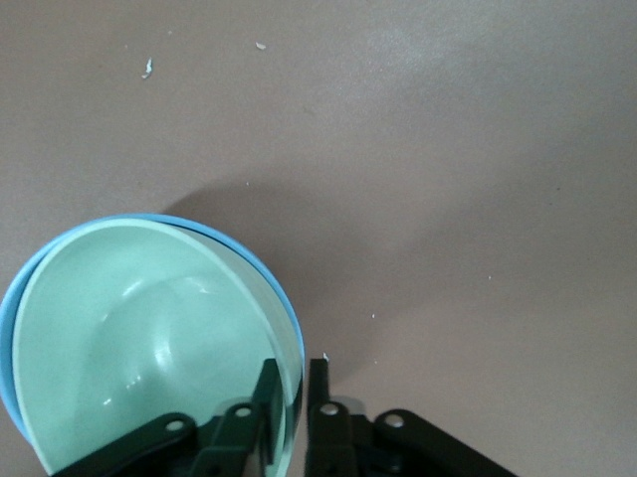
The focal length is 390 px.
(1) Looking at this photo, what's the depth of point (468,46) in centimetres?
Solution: 19.6
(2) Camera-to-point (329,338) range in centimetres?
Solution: 21.8
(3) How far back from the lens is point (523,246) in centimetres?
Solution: 21.3
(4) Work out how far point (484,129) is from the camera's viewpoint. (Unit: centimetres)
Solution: 20.3
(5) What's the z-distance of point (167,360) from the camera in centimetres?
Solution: 19.9
